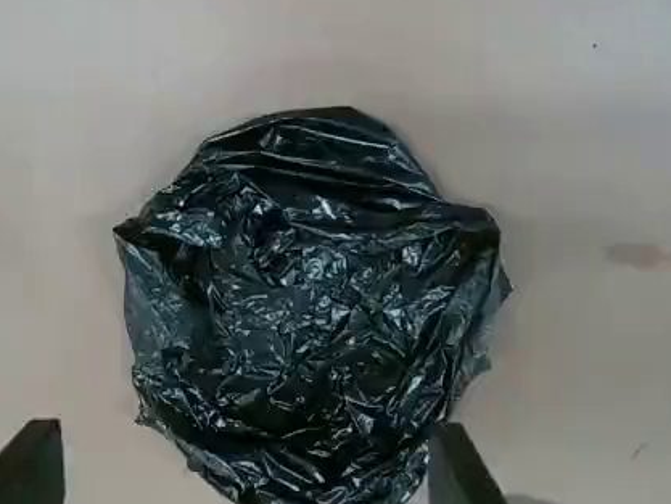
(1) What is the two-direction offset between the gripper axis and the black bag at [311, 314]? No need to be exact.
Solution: 3 cm right, 8 cm down
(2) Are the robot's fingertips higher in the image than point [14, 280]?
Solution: no
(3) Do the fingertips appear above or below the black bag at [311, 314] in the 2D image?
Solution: below
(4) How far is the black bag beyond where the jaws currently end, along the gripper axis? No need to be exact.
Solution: 41 cm
